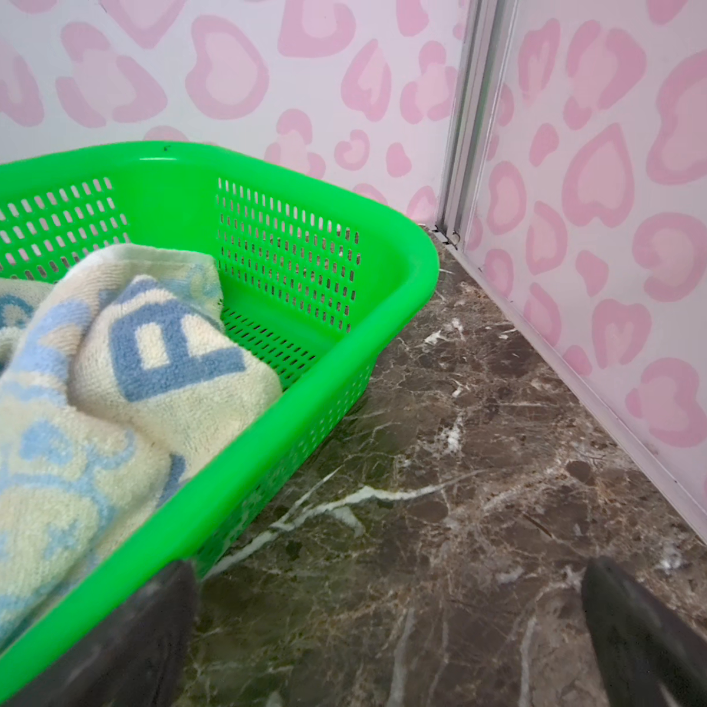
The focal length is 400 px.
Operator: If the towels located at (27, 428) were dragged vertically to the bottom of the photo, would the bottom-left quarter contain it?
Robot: yes
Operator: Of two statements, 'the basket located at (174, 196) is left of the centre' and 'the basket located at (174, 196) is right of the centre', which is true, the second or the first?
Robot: the first
